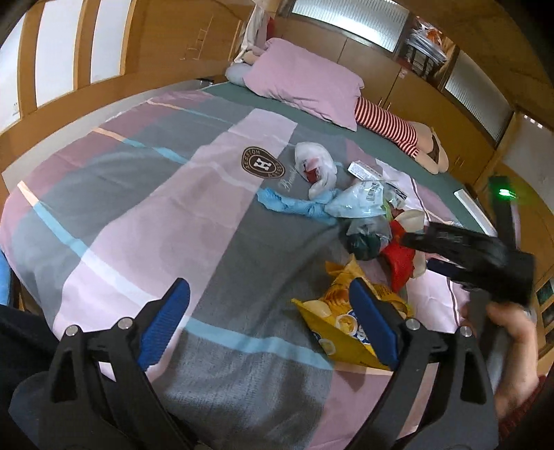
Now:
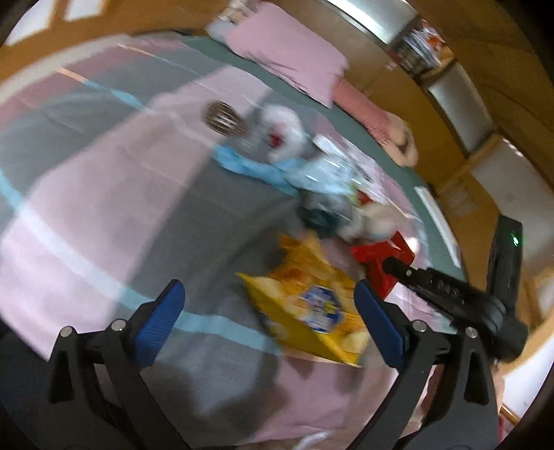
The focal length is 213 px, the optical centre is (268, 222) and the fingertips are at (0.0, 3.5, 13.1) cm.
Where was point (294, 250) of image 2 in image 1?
[340, 274]
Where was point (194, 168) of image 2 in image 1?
[241, 211]
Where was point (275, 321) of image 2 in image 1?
[325, 338]
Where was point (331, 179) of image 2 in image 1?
[364, 203]
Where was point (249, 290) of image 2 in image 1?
[302, 313]
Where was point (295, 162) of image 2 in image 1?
[331, 193]
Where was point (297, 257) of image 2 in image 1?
[342, 279]
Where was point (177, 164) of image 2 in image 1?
[225, 210]
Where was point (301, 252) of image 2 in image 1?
[345, 274]
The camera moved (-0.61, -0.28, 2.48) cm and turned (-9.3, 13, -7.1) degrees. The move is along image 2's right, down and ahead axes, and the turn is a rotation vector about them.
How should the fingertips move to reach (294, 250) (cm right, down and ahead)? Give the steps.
Match in image 1: (340, 274)
Lens distortion: too large to triangulate
Estimated depth ≈ 18.4 cm
Right of the camera = (x - centre x) * depth / focal length = (294 - 268) * 18.4 / 213 = 2.2 cm
Down from the camera = (y - centre y) * depth / focal length = (250 - 222) * 18.4 / 213 = 2.4 cm
From the fingertips = (right, down, depth) - fingertips = (2.2, 2.4, 18.4) - (0.0, 3.5, 13.1) = (2.2, -1.1, 5.3) cm
Between the fingers? no
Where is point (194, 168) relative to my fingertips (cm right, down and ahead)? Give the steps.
Match in image 1: (241, 211)
Lens distortion: small
With the camera's turn undone = (241, 211) rotated by (9.3, -13, 7.1) degrees = (192, 167)
Shift in x = 192 - 194 = -2 px, too small to triangulate
Estimated depth ≈ 21.8 cm
Right of the camera ≈ -8.1 cm
Down from the camera ≈ -6.0 cm
From the fingertips = (right, down, depth) - fingertips = (-8.1, -6.0, 21.8) - (0.0, 3.5, 13.1) = (-8.1, -9.5, 8.7) cm
Between the fingers? no
